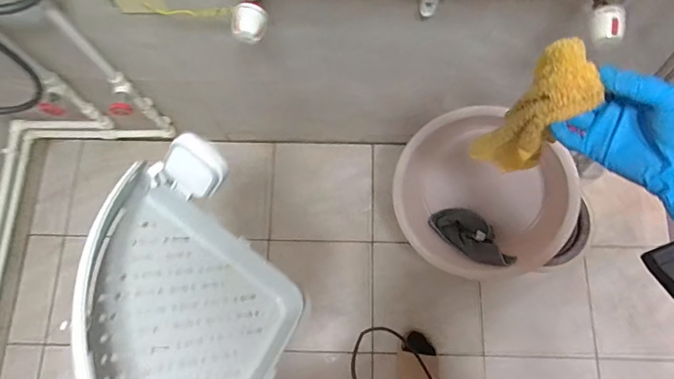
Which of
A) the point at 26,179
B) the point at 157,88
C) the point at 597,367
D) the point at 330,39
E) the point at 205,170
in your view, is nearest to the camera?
the point at 205,170

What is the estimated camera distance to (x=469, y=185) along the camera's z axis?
39.79 inches

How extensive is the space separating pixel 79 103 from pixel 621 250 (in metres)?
1.467

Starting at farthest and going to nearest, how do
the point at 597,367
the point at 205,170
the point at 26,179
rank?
the point at 26,179 → the point at 597,367 → the point at 205,170

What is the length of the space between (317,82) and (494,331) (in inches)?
31.81

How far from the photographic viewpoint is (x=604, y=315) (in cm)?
115.6

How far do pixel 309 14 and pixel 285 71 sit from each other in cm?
20.1

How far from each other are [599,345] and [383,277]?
0.602m

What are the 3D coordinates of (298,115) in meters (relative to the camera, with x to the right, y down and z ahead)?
(-0.102, -0.196, 1.143)

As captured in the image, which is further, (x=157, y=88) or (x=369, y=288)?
(x=369, y=288)

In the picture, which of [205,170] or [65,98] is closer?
[205,170]

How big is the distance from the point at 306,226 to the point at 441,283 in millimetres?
415

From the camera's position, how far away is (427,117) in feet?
3.462

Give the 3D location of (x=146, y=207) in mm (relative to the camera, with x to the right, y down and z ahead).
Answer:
(-223, 21, 503)

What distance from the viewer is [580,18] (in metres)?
0.681

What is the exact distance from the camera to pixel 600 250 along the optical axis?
1.176 meters

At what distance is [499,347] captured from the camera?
1153mm

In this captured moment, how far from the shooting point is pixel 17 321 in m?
1.242

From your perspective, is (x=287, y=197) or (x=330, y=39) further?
(x=287, y=197)

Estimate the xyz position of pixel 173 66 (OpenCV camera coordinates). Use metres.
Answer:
(-0.358, -0.267, 0.934)

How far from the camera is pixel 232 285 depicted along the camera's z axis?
1.668 feet

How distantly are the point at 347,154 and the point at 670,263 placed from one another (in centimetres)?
101.5

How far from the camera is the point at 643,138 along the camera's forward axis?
14.19 inches
